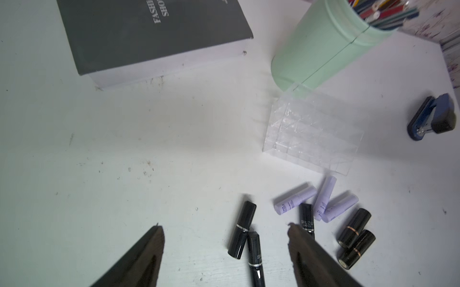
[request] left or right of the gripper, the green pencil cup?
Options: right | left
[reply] right
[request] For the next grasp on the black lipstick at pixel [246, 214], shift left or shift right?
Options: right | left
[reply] right
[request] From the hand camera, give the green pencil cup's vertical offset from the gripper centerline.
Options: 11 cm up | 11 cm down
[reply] 11 cm up
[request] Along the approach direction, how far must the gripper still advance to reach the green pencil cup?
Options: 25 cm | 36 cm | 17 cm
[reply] 17 cm
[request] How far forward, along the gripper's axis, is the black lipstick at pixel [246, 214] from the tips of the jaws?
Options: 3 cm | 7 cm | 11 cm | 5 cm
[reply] 11 cm
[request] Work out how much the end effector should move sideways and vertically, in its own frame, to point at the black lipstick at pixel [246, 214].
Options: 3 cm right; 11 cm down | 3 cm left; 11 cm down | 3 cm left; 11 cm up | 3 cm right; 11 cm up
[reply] 3 cm right; 11 cm down
